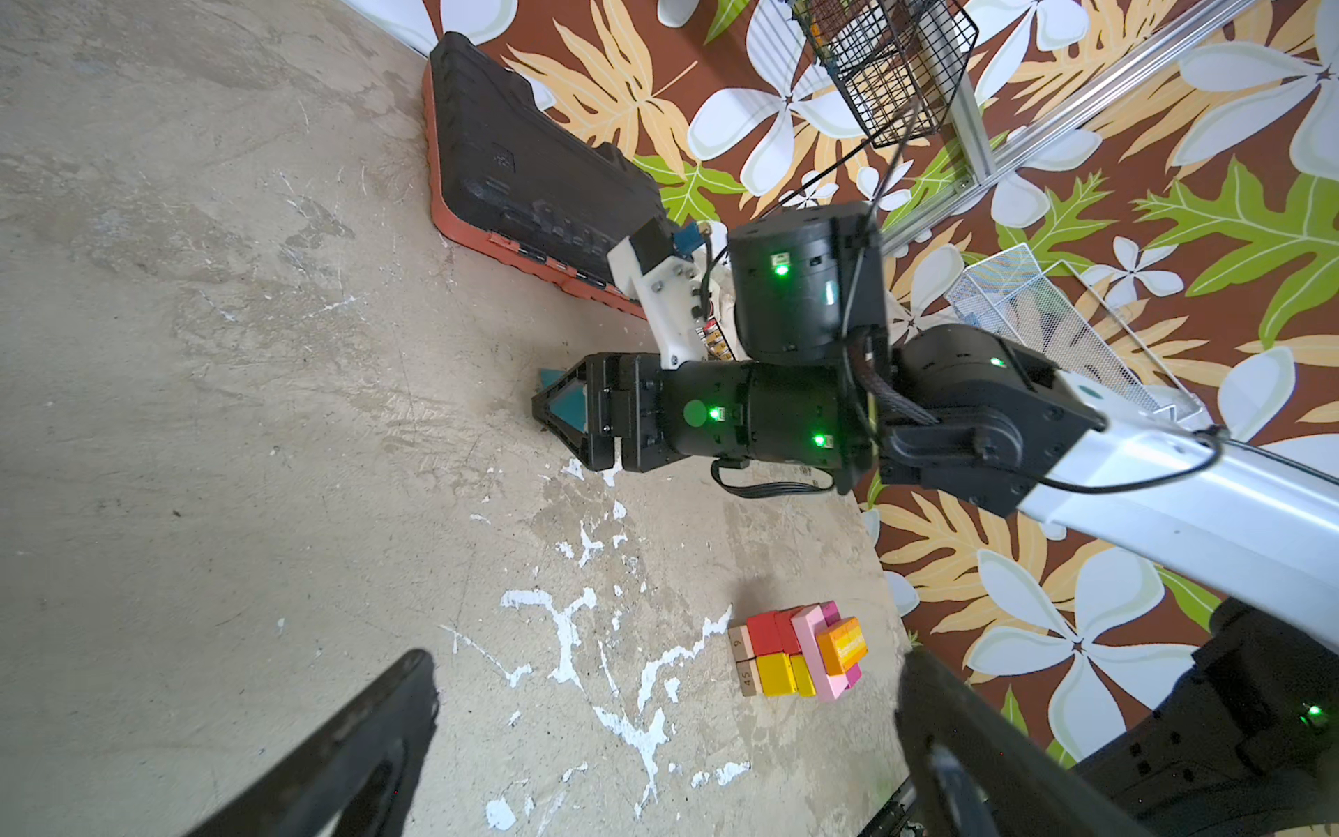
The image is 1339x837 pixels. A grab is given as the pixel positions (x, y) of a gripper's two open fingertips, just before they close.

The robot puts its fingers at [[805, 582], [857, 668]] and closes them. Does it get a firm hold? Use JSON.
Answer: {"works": false, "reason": "slips"}

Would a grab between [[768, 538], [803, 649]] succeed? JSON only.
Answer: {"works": false, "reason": "finger_hits_object"}

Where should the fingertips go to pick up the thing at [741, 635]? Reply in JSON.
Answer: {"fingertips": [[796, 594], [838, 709]]}

